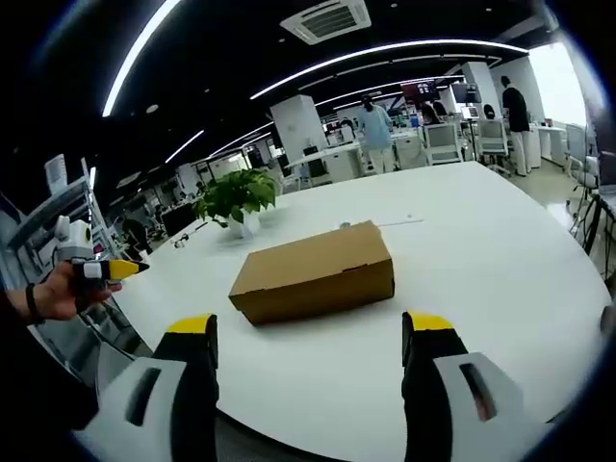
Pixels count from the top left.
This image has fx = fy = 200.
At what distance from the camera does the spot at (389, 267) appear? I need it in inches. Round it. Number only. 12
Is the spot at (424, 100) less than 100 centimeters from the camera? no
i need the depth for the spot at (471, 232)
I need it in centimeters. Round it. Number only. 38
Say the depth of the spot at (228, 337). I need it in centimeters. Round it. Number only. 36
